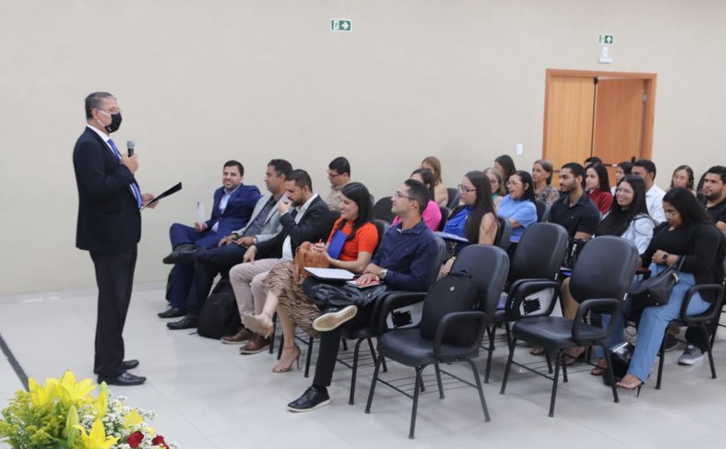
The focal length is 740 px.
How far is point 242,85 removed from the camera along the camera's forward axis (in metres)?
7.03

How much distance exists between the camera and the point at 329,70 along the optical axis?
7.41 m

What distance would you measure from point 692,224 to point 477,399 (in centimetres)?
160

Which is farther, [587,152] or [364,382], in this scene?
[587,152]

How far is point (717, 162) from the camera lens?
978 cm

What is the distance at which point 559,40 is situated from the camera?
8579mm

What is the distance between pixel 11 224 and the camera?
6.34 meters

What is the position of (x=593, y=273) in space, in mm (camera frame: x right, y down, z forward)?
(1289, 273, 4120)

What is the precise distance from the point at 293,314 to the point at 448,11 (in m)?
4.79

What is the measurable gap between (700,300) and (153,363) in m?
3.32

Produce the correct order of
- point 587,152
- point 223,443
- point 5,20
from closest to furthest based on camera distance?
point 223,443, point 5,20, point 587,152

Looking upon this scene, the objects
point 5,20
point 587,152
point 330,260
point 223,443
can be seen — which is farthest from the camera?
point 587,152

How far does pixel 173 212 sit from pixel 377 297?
3585 mm

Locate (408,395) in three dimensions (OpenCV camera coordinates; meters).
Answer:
(0.24, 0.91, 3.96)

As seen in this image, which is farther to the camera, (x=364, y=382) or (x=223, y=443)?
(x=364, y=382)

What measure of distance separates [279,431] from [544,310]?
1.71m

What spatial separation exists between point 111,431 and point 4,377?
3.27 metres

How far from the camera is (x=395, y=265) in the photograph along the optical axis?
13.4ft

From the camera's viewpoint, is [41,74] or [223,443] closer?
[223,443]

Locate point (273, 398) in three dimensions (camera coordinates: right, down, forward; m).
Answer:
(-0.49, 0.95, 4.04)

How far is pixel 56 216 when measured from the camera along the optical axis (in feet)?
21.3

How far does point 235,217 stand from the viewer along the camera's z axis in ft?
19.2

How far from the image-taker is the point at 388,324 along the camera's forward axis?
394 cm
